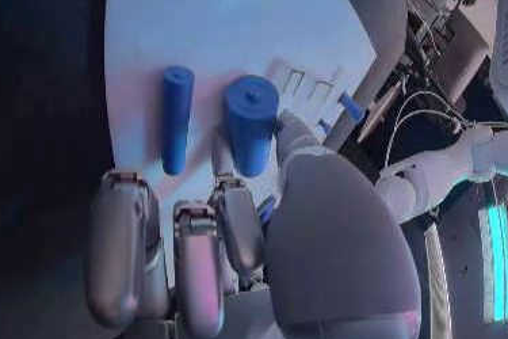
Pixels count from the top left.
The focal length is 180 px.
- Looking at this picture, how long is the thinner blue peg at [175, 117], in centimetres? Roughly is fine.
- 5 cm
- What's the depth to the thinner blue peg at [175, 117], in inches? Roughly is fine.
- 3 in
